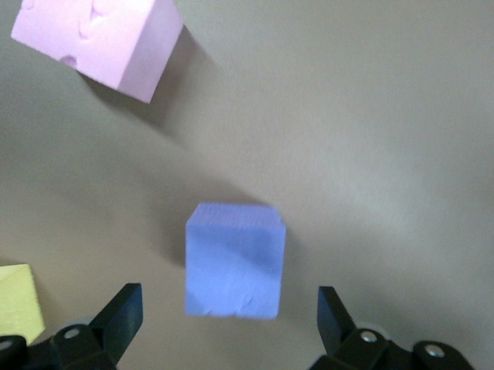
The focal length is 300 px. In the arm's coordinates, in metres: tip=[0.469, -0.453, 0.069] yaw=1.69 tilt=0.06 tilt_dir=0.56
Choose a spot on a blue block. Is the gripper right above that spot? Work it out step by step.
Blue block: pixel (234, 240)
Where the gripper would land: (231, 291)
Gap right in the image ≈ 0.003 m
Gap up in the image ≈ 0.032 m
Image right, in the arm's axes = (cos(yaw), sin(yaw)) = (cos(1.69), sin(1.69)) = (-0.119, 0.993)
Image up, in the arm's axes = (-sin(yaw), cos(yaw)) = (-0.993, -0.119)
Move = gap right * image right + gap up * image up = 0.003 * (-0.119, 0.993) + 0.032 * (-0.993, -0.119) = (-0.032, -0.001) m
Target = tip + move = (0.469, -0.453) + (-0.032, -0.001) = (0.437, -0.454) m
Distance to move = sqrt((-0.032)^2 + (-0.001)^2) = 0.032 m
Lined up (within 0.02 m)? 0.032 >= 0.02, so no
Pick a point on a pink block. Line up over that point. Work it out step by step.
Pink block: pixel (119, 42)
Where the gripper would land: (231, 291)
Gap right in the image ≈ -0.055 m
Gap up in the image ≈ 0.140 m
Image right, in the arm's axes = (cos(yaw), sin(yaw)) = (cos(1.69), sin(1.69)) = (-0.119, 0.993)
Image up, in the arm's axes = (-sin(yaw), cos(yaw)) = (-0.993, -0.119)
Move = gap right * image right + gap up * image up = -0.055 * (-0.119, 0.993) + 0.140 * (-0.993, -0.119) = (-0.132, -0.071) m
Target = tip + move = (0.469, -0.453) + (-0.132, -0.071) = (0.337, -0.524) m
Distance to move = sqrt((-0.132)^2 + (-0.071)^2) = 0.150 m
Lined up to begin with (within 0.02 m)? 0.150 >= 0.02, so no
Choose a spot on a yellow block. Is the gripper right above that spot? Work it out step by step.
Yellow block: pixel (21, 317)
Where the gripper would land: (231, 291)
Gap right in the image ≈ -0.162 m
Gap up in the image ≈ -0.042 m
Image right, in the arm's axes = (cos(yaw), sin(yaw)) = (cos(1.69), sin(1.69)) = (-0.119, 0.993)
Image up, in the arm's axes = (-sin(yaw), cos(yaw)) = (-0.993, -0.119)
Move = gap right * image right + gap up * image up = -0.162 * (-0.119, 0.993) + (-0.042) * (-0.993, -0.119) = (0.061, -0.156) m
Target = tip + move = (0.469, -0.453) + (0.061, -0.156) = (0.530, -0.609) m
Distance to move = sqrt(0.061^2 + (-0.156)^2) = 0.168 m
Lined up (within 0.02 m)? 0.168 >= 0.02, so no
